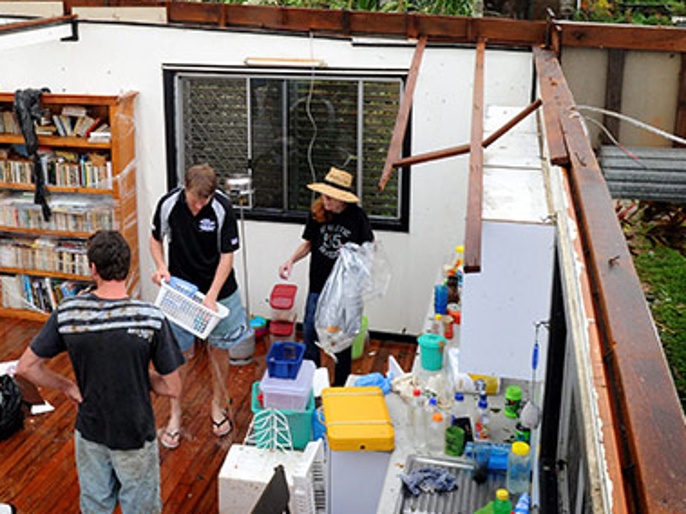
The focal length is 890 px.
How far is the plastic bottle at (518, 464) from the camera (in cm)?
360.9
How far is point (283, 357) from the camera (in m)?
4.945
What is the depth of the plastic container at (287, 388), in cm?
477.0
